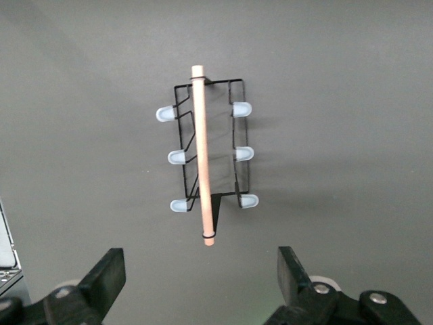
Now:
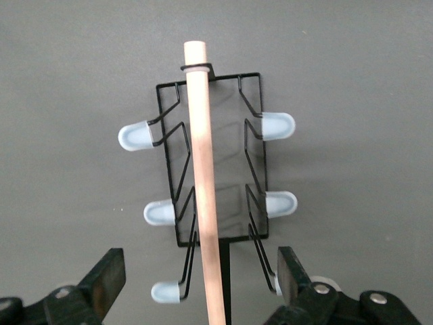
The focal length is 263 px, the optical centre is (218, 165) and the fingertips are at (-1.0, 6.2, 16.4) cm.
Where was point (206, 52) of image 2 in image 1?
[202, 72]
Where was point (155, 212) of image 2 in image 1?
[174, 156]
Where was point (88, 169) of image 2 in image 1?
[126, 142]
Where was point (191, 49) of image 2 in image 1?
[195, 69]
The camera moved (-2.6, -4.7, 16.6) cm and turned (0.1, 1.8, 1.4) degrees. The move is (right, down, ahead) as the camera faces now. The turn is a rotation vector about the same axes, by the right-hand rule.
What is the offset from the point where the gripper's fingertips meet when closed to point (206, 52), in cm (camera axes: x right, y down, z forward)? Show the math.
Match in image 1: (202, 72)
Lens distortion: small, but the shift is too small to rely on once the turn is undone
Estimated depth: about 16.3 cm
Right of the camera = (x - centre x) * depth / focal length = (206 - 218) * 16.3 / 263 = -0.7 cm
Down from the camera = (y - centre y) * depth / focal length = (52 - 165) * 16.3 / 263 = -7.0 cm
Offset = (right, down, depth) - fingertips = (-0.7, -7.0, 16.3) - (-1.0, 6.2, 16.4) = (0.3, -13.2, -0.1) cm
If I closed now, would that point be between the fingertips? no
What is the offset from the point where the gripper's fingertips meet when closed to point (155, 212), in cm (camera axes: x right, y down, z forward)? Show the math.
Match in image 1: (174, 156)
Lens distortion: small
Without the rotation = (174, 156) rotated by (-0.1, -1.8, -1.4) degrees = (165, 158)
Shift in y = 158 - 212 = -54 px
Pixels from centre = 158 - 165 = -7 px
Depth = (focal length * move down - pixels from centre * move ahead) / shift = (263 * (-4.7) - (-7) * 16.6) / (-54) = (-1236.1 - (-116.2)) / (-54) = -1119.9 / (-54) = 20.7 cm
Right of the camera = (x - centre x) * depth / focal length = (155 - 218) * 20.7 / 263 = -5.0 cm
Down from the camera = (y - centre y) * depth / focal length = (212 - 165) * 20.7 / 263 = 3.7 cm
Offset = (right, down, depth) - fingertips = (-5.0, 3.7, 20.7) - (-1.0, 6.2, 16.4) = (-4.0, -2.5, 4.3) cm
If I closed now, would that point be between the fingertips? no
